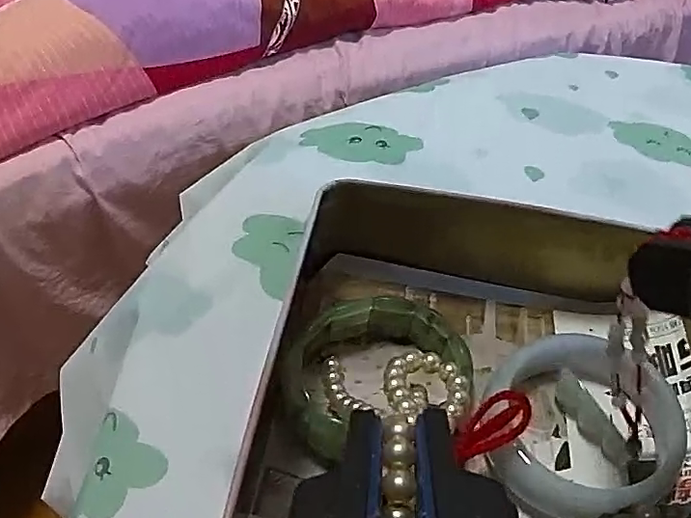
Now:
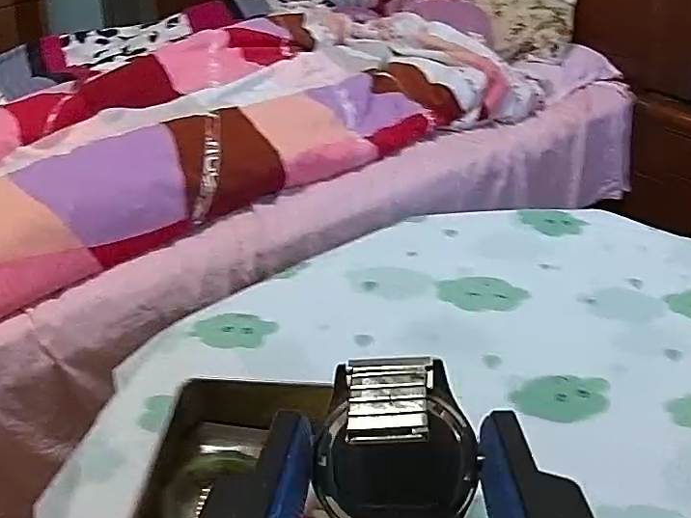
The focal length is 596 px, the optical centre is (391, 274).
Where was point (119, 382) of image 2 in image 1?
[187, 208]
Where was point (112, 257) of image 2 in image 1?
[170, 81]
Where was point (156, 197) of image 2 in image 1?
[228, 18]
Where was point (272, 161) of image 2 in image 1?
out of view
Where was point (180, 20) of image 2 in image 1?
out of view
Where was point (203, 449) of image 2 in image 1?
[334, 292]
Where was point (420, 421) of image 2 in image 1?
moved
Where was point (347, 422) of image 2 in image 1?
moved
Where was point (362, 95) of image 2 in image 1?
out of view
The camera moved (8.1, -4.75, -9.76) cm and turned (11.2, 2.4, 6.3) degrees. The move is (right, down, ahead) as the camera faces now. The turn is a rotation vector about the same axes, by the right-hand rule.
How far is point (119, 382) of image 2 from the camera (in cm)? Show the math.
Same point in image 1: (187, 208)
Lens distortion: too large to triangulate
Depth ≈ 45.1 cm
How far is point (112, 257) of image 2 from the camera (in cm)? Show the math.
Same point in image 1: (170, 81)
Lens distortion: too large to triangulate
Depth ≈ 78.1 cm
